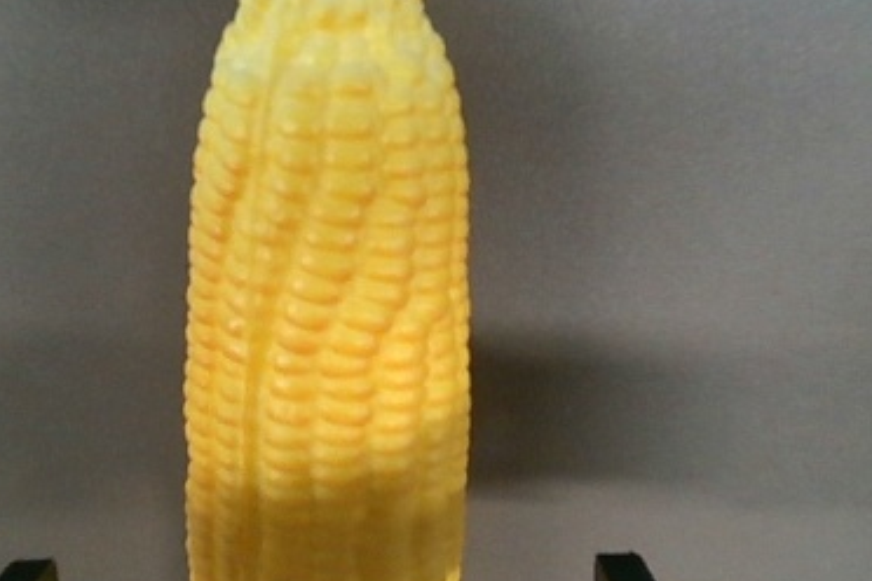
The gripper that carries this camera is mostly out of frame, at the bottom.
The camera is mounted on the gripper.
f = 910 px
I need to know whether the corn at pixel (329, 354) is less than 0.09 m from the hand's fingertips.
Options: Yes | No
Yes
